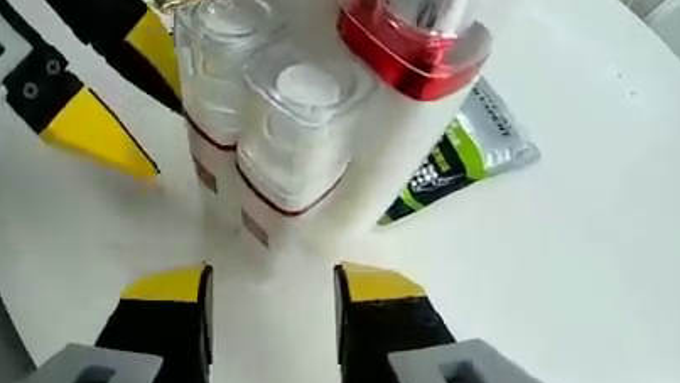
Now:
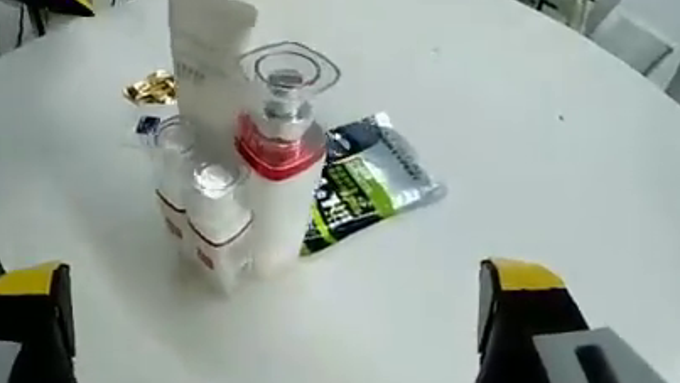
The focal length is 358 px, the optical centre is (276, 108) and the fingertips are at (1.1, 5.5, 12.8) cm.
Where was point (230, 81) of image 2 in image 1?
out of view
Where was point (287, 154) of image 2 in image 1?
[445, 51]
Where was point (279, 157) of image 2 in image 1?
[432, 55]
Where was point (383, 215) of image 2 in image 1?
[472, 177]
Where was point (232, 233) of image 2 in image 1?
[314, 195]
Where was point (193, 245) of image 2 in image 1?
[236, 205]
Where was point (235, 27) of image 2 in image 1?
out of view
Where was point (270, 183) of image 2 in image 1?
[409, 104]
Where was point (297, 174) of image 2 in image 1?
[454, 92]
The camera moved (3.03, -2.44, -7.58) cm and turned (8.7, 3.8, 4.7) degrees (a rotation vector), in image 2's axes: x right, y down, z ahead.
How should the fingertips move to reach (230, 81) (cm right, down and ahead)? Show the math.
In image 1: out of view, so can't triangulate
Estimated depth ≈ 16.7 cm
Right of the camera = (x − centre x) × depth ÷ focal length = (230 − 276) × 16.7 ÷ 358 = -2.1 cm
Down from the camera = (y − centre y) × depth ÷ focal length = (81 − 108) × 16.7 ÷ 358 = -1.3 cm
From the fingertips = (right, down, depth) − fingertips = (-2.1, -1.3, 16.7) − (1.1, 5.5, 12.8) = (-3.2, -6.8, 3.9) cm
Between the fingers? no
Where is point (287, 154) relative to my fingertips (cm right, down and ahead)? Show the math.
In image 1: (445, 51)
Lens distortion: significant, but it mostly cancels in the depth
Without the rotation = (445, 51) rotated by (-8.7, -3.8, -4.7) degrees = (412, 95)
Disparity in x = 412 − 287 = 125 px
Pixels from centre = 412 − 276 = 136 px
Depth = (focal length × move right − pixels from centre × move ahead) ÷ disparity = (358 × 3.03 − 136 × (-7.58)) ÷ 125 = (1084.74 − (-1030.88)) ÷ 125 = 2115.62 ÷ 125 = 16.9 cm
Right of the camera = (x − centre x) × depth ÷ focal length = (287 − 276) × 16.9 ÷ 358 = 0.5 cm
Down from the camera = (y − centre y) × depth ÷ focal length = (154 − 108) × 16.9 ÷ 358 = 2.2 cm
From the fingertips = (right, down, depth) − fingertips = (0.5, 2.2, 16.9) − (1.1, 5.5, 12.8) = (-0.6, -3.3, 4.1) cm
Between the fingers? no
